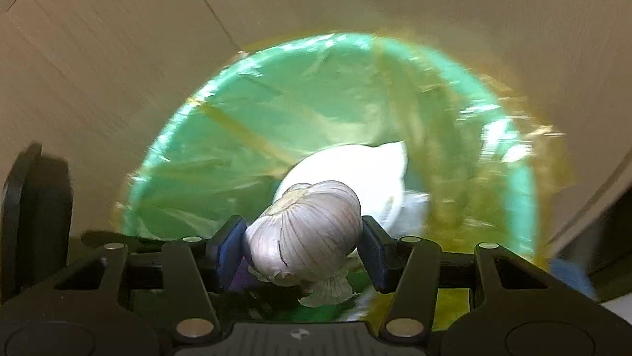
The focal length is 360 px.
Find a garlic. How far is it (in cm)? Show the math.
Pixel: (304, 237)
Endpoints: (245, 243), (357, 243)
Apparent size = 357 − 245 = 112 px
Physical size ≈ 3.8 cm
Depth = focal length × physical size / apparent size = 360 × 3.8 / 112 = 12.2 cm
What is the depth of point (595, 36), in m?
0.15
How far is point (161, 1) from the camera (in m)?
0.30
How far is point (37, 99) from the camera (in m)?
0.24
